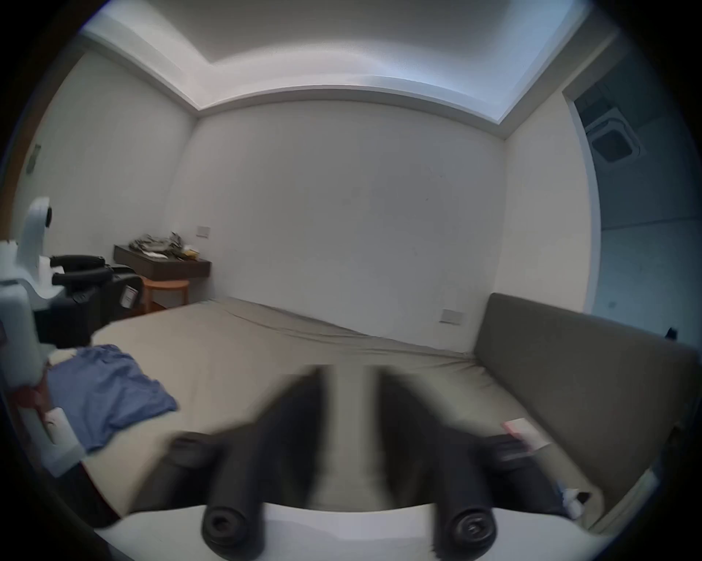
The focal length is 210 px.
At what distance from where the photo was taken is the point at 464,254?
1.36 metres

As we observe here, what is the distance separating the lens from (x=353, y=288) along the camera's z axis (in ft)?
4.78

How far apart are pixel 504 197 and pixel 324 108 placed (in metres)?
1.68

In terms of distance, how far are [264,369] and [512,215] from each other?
1.83m

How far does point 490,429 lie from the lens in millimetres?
540

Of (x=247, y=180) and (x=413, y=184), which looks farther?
(x=247, y=180)

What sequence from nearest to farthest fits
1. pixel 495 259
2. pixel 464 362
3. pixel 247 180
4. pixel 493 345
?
pixel 493 345, pixel 464 362, pixel 495 259, pixel 247 180

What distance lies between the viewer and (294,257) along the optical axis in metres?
1.49

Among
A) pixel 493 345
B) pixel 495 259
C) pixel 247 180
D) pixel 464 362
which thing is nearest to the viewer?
pixel 493 345

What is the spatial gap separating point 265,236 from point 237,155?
878 millimetres

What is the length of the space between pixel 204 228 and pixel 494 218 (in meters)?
2.47

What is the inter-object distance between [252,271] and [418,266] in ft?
4.15

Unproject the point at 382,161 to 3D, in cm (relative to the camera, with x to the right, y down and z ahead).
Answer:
(23.2, -89.1, 137.7)

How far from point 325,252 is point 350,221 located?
0.940 feet

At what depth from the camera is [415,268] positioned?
1.41 meters

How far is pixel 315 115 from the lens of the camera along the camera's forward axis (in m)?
1.40

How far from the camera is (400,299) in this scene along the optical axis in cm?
142.8

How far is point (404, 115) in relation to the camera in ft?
4.34

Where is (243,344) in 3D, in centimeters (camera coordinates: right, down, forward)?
(-51.6, 30.5, 88.3)

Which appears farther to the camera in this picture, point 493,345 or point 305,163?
point 305,163

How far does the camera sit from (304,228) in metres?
1.47

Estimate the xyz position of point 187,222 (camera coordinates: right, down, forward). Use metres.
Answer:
(-1.614, -0.573, 1.573)

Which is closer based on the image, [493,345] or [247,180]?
[493,345]
